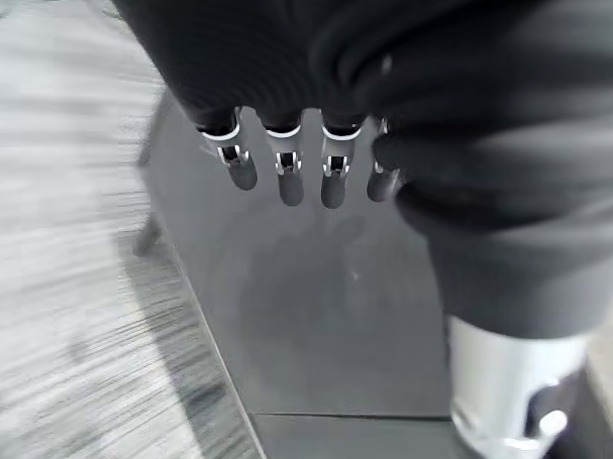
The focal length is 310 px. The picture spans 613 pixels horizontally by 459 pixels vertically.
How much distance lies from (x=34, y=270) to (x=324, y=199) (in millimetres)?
507

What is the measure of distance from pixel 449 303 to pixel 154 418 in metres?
0.58

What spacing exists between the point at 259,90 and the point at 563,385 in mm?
101

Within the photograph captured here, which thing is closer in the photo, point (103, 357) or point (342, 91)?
point (342, 91)

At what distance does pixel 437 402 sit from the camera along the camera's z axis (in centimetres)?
20.0

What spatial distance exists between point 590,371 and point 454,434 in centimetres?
10.2

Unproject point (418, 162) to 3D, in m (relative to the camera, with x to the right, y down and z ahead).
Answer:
(0.022, -0.013, 0.062)

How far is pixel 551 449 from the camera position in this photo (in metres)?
0.15

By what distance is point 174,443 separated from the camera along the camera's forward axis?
0.51 m

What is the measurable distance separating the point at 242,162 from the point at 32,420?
513 millimetres

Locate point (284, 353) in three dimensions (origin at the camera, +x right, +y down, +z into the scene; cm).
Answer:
(-2.3, 13.0, 32.5)

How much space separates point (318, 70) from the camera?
0.07 m

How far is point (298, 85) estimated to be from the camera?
0.07 m

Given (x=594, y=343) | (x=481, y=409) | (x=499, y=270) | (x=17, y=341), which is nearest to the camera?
(x=499, y=270)

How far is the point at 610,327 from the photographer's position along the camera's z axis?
127 millimetres

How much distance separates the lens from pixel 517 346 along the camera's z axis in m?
0.07

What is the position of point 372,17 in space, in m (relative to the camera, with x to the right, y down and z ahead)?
(0.010, -0.034, 0.052)

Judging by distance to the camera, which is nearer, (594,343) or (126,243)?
(594,343)

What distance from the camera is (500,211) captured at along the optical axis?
5.5 centimetres

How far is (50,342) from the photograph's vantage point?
0.46 metres

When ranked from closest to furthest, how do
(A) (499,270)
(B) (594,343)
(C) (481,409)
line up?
(A) (499,270), (C) (481,409), (B) (594,343)

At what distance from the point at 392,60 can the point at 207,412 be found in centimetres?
63.2
